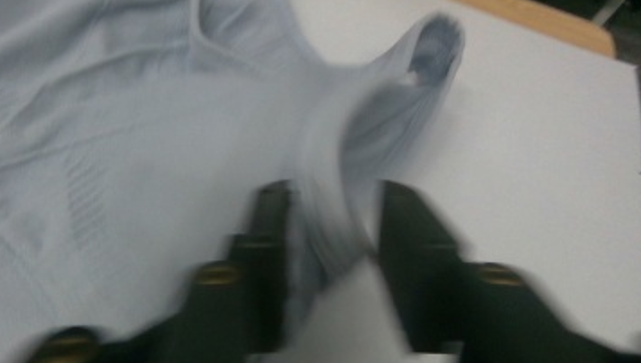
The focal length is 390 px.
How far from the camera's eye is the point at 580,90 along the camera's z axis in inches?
11.99

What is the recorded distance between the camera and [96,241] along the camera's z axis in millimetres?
176

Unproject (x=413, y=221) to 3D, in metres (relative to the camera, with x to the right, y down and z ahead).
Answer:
(0.021, 0.009, 0.088)

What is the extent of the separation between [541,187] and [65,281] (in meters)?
0.259

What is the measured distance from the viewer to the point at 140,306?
0.163 m

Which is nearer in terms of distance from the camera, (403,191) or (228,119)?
(403,191)

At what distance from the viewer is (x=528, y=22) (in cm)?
39.1

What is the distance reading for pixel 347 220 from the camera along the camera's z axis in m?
0.139

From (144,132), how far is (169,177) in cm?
3.5

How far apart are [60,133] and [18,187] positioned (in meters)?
0.037

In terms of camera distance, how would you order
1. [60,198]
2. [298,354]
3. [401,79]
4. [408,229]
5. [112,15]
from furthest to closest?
[112,15], [401,79], [60,198], [298,354], [408,229]

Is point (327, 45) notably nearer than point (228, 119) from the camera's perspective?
No

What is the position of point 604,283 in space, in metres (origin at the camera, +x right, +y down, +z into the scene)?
(0.147, 0.053, 0.209)

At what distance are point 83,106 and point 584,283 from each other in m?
0.289

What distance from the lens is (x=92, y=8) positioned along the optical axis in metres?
0.248

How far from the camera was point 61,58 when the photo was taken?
23.1 cm

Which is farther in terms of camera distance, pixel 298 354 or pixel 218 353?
pixel 298 354

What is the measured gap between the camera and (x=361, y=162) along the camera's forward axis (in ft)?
0.728

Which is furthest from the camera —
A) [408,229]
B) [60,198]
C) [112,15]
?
[112,15]

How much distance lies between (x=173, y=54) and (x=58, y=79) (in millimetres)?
69

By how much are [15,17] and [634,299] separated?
0.393m

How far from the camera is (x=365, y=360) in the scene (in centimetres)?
16.6

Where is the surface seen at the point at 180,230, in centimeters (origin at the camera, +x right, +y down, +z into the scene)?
(-6.8, 2.4, 18.6)
